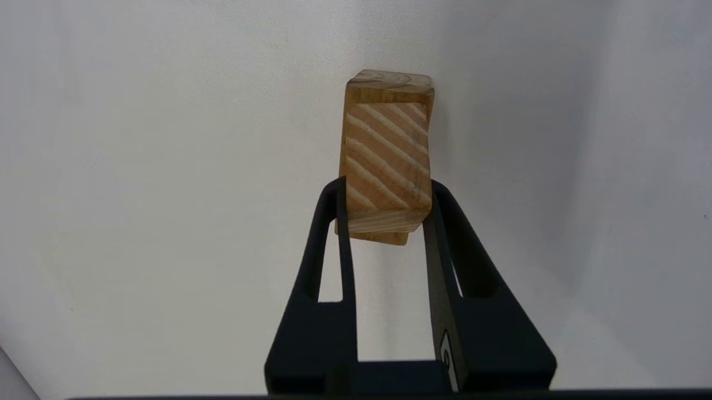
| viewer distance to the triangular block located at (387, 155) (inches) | 4 |
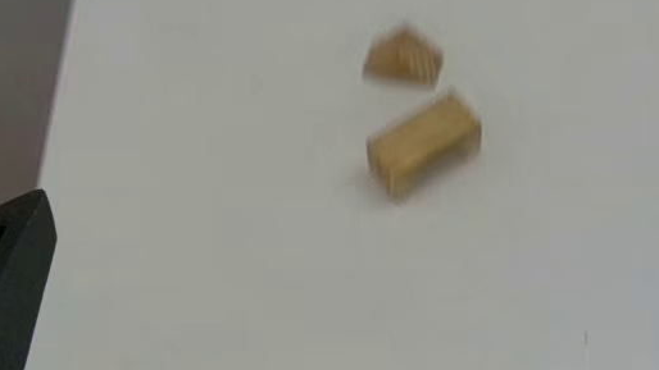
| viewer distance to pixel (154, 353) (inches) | 18 |
